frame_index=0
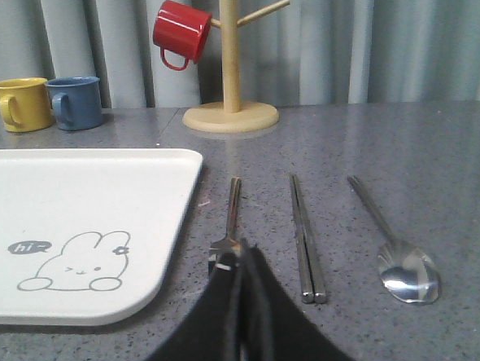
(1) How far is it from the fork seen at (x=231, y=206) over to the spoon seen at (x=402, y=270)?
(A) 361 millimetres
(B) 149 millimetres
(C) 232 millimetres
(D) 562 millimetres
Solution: B
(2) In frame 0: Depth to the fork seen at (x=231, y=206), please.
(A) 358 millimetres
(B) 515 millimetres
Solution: A
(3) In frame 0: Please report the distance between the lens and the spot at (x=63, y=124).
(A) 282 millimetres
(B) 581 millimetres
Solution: B
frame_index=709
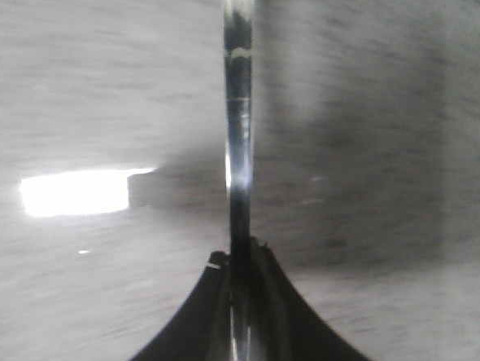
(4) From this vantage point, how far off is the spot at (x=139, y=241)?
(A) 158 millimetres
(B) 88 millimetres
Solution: A
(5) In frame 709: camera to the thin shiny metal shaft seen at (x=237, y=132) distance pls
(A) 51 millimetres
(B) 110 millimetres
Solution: B
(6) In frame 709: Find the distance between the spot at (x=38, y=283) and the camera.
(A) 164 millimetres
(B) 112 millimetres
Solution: A
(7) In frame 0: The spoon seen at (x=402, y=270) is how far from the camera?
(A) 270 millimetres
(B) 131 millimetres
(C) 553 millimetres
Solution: A
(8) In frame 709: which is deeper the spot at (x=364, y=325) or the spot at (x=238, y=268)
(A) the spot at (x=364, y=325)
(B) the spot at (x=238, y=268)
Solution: A
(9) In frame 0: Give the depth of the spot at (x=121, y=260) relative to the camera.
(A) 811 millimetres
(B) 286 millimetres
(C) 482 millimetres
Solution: B
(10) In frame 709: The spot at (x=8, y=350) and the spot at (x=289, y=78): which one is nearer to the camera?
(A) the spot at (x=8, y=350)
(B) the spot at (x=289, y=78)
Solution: B
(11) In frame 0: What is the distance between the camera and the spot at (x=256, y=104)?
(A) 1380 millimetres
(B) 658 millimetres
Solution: B
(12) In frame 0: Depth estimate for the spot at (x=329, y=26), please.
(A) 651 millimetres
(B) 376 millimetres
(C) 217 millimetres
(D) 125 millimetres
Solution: A
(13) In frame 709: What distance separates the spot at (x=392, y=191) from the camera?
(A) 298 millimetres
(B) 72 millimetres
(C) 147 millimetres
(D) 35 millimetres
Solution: C
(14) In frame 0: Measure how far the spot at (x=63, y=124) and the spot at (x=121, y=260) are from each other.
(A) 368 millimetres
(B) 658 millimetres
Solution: A
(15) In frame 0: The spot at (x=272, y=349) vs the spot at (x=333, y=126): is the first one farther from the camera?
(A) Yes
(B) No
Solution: B
